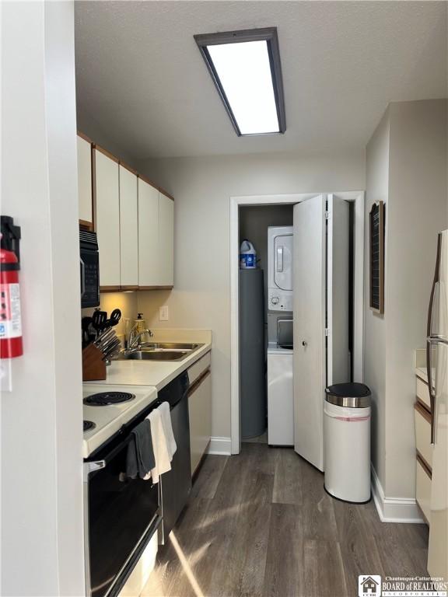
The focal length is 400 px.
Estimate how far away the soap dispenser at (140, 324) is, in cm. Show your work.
Endpoints: (140, 312), (140, 333)
Actual size ≈ 16.6 cm
Apparent size = 333 − 312 = 21 px
Depth = focal length × actual size ÷ apparent size = 400 × 16.6 ÷ 21 = 316.2 cm
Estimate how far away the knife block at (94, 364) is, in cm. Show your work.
Endpoints: (93, 343), (93, 381)
Actual size ≈ 18.9 cm
Apparent size = 381 − 343 = 38 px
Depth = focal length × actual size ÷ apparent size = 400 × 18.9 ÷ 38 = 198.9 cm
